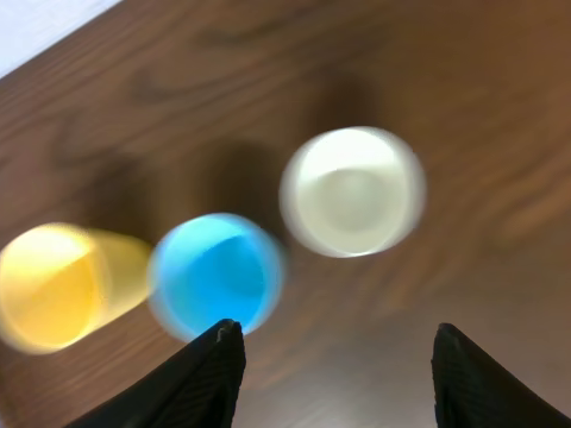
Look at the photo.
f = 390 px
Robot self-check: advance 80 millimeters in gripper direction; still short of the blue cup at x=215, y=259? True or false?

True.

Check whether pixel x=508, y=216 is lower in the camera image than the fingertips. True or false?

False.

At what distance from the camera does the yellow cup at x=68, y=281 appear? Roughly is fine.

264 millimeters.

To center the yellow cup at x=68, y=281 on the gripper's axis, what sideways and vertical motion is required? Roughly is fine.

Left 184 millimeters, then down 82 millimeters.

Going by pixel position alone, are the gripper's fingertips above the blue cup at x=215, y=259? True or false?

False.

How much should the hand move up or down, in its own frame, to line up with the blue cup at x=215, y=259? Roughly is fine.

Down 90 millimeters.

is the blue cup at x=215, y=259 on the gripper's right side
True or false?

False.

